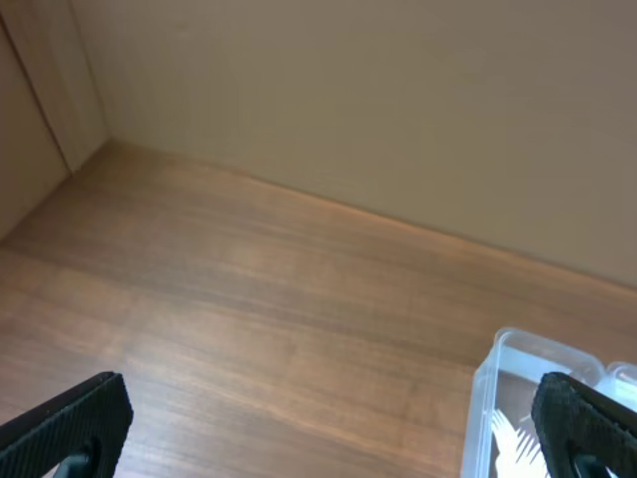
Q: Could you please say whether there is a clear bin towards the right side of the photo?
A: Yes, there is a clear bin at the lower right.
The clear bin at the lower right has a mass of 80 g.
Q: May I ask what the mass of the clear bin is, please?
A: 80 g
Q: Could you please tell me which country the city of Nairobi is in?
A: Kenya
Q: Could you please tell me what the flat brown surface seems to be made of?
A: Wood, by the look of it
Q: Which one's further back, point (311, 120) or the fork container at (508, 385)?
A: point (311, 120)
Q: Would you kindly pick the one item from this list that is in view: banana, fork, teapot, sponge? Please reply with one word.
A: Fork
